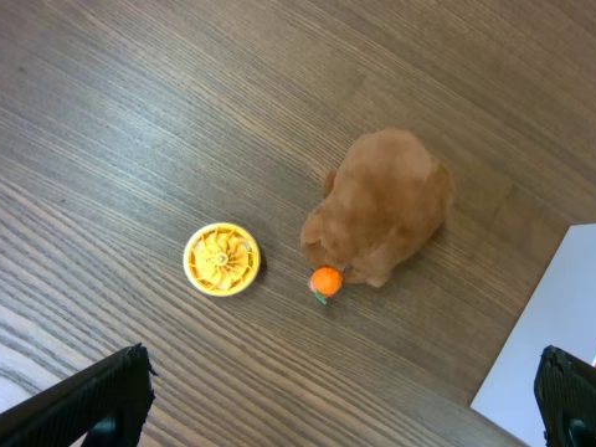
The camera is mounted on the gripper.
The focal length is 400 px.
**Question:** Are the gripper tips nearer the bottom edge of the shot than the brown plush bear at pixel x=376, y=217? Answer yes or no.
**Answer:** yes

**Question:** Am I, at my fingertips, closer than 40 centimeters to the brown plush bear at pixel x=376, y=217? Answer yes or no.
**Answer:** yes

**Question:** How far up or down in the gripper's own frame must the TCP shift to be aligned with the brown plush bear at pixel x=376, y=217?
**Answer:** down 3.3 centimeters

